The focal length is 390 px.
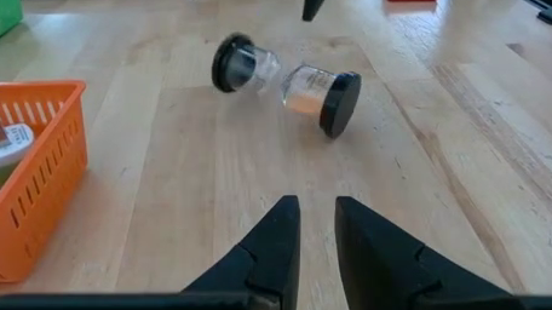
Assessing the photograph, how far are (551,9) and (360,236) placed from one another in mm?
486

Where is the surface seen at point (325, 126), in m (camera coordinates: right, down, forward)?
(0.032, -0.019, 0.258)

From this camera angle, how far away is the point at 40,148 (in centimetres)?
19.4

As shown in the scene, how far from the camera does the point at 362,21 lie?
1.405ft

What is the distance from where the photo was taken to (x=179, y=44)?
39.9 centimetres

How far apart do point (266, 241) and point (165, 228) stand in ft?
0.504

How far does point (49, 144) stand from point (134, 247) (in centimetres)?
6.9

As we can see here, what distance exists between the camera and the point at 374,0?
18.78 inches

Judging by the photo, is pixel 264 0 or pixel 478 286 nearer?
pixel 478 286

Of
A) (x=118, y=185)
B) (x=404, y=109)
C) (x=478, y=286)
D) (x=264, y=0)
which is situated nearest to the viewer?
(x=478, y=286)

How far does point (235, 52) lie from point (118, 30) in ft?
0.703

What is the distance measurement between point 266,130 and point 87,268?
0.468 ft

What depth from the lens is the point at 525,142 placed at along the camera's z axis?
26.2cm

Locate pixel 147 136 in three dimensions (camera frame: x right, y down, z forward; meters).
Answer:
(-0.092, -0.014, 0.281)

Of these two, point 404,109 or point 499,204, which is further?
point 404,109

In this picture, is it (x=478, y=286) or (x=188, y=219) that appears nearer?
(x=478, y=286)

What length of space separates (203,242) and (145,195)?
5.3 cm

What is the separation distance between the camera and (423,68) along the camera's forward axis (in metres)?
0.344

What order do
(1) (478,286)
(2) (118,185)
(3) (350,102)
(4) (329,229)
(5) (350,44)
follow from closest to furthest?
(1) (478,286) < (4) (329,229) < (2) (118,185) < (3) (350,102) < (5) (350,44)

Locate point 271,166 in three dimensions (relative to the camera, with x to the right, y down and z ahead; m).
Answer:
(-0.003, 0.007, 0.252)

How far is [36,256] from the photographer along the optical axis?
0.201 metres

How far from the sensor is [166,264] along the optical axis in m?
0.199

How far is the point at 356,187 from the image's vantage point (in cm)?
23.5
